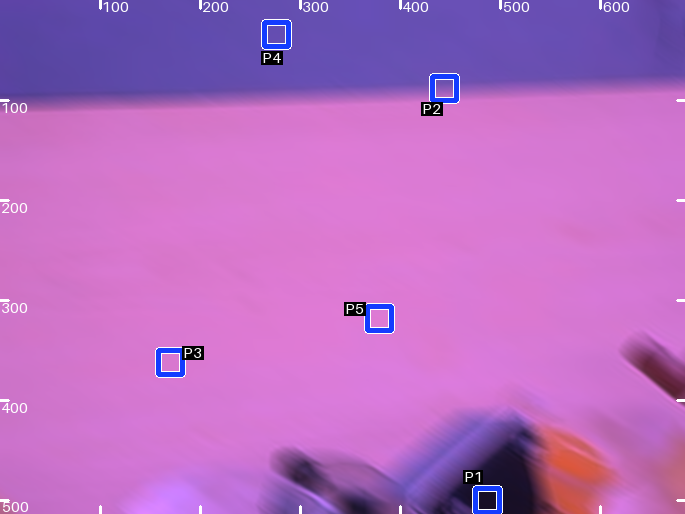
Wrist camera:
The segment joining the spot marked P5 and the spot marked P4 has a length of 157.9 cm.
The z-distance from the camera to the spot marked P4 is 207.6 cm.
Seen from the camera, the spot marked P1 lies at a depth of 33.3 cm.
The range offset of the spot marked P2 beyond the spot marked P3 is 178.5 cm.
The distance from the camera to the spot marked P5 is 59.2 cm.
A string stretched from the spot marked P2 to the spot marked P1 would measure 205.2 cm.
